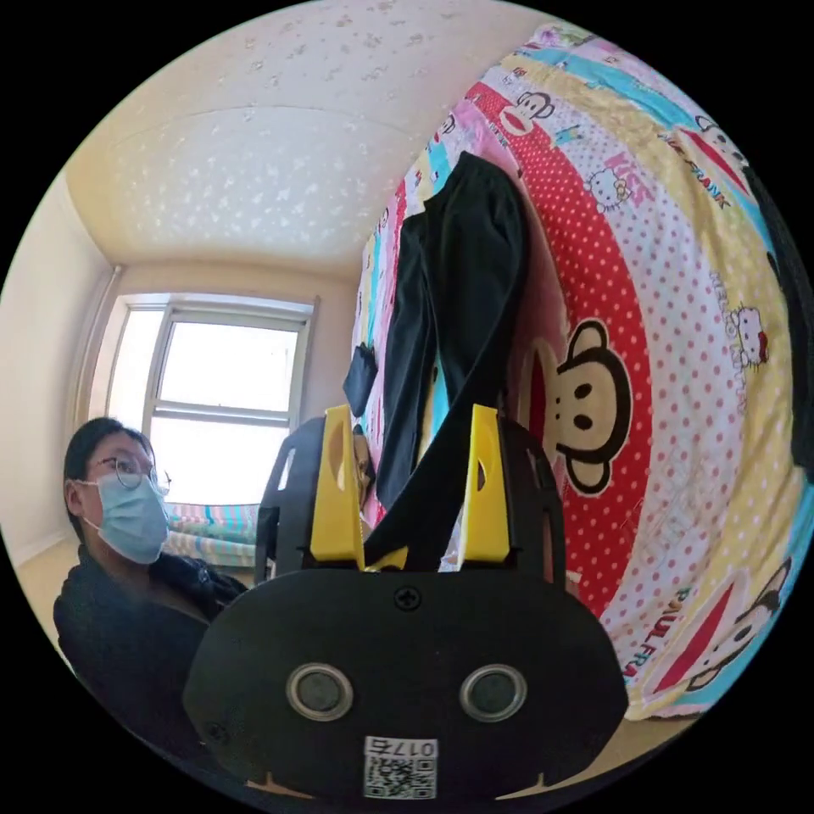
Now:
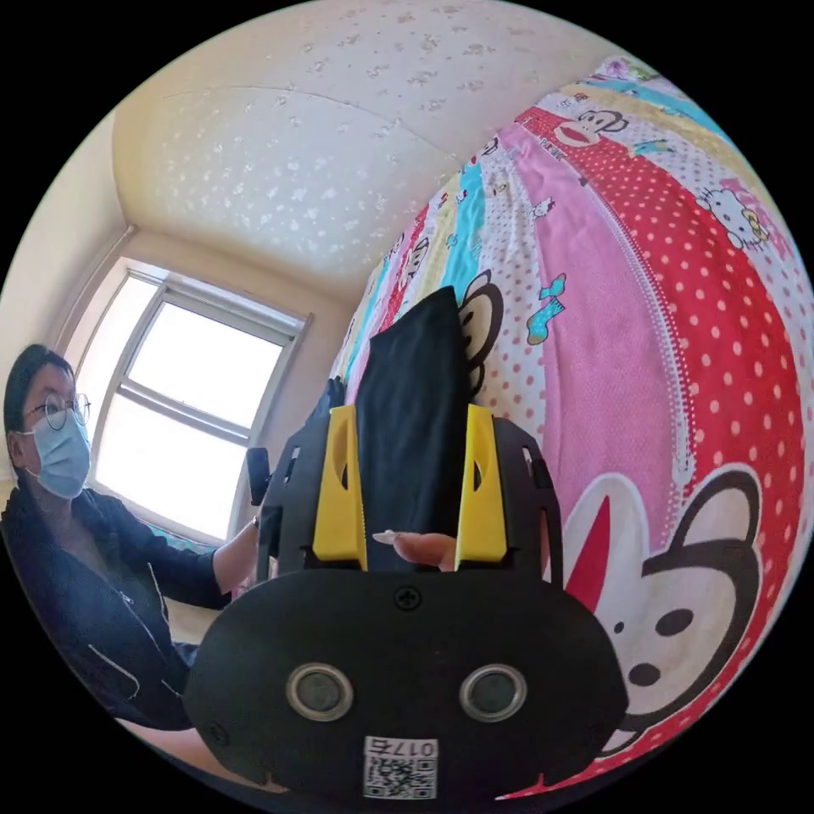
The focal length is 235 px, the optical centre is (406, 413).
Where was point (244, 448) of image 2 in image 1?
[286, 430]
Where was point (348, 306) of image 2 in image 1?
[350, 282]
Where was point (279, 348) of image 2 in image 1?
[295, 334]
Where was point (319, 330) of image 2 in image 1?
[328, 309]
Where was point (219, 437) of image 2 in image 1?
[261, 425]
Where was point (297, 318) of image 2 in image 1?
[305, 303]
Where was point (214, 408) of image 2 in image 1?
[251, 401]
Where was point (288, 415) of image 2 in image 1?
[320, 389]
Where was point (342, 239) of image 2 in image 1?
[332, 224]
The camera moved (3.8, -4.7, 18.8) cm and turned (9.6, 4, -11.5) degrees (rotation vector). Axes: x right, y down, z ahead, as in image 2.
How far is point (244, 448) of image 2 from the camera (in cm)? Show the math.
Same point in image 1: (286, 430)
Lens distortion: too large to triangulate
Depth by eye ≈ 130.0 cm
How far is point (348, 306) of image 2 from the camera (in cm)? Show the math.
Same point in image 1: (350, 282)
Lens distortion: too large to triangulate
Depth by eye ≈ 156.7 cm
